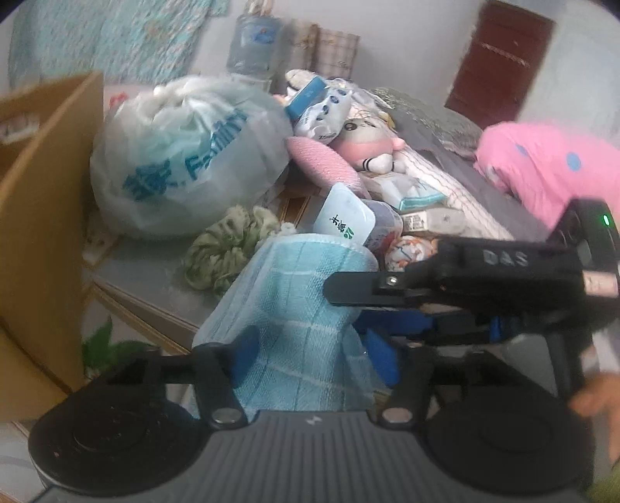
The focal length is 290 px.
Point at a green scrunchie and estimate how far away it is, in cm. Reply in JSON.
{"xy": [229, 248], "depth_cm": 19.7}
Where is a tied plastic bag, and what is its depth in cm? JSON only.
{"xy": [186, 155], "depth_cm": 19.2}
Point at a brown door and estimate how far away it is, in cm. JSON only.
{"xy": [500, 62], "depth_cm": 170.8}
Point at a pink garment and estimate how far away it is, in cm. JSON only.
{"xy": [543, 163], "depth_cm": 49.3}
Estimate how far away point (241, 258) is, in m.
0.19
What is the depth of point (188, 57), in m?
1.26
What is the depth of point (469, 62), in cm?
196.8
